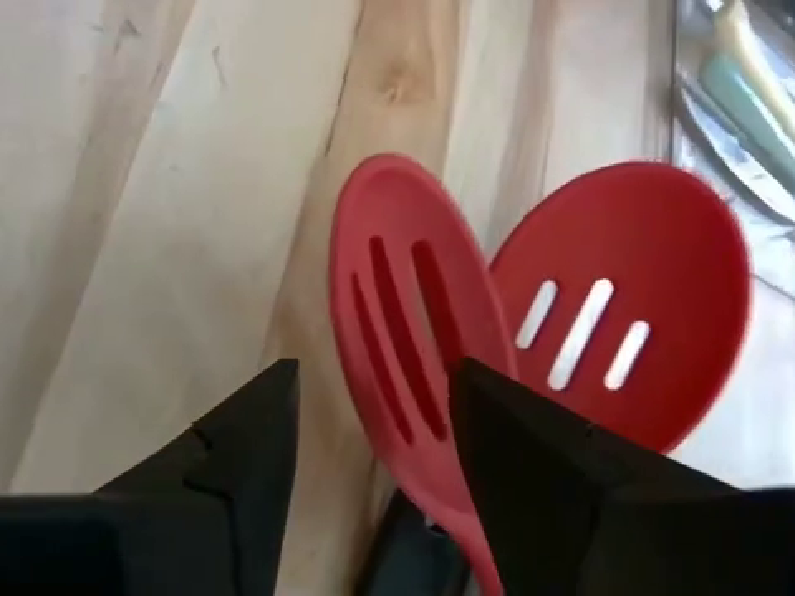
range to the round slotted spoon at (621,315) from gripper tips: 3.3 in
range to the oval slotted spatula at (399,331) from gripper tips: 0.6 in
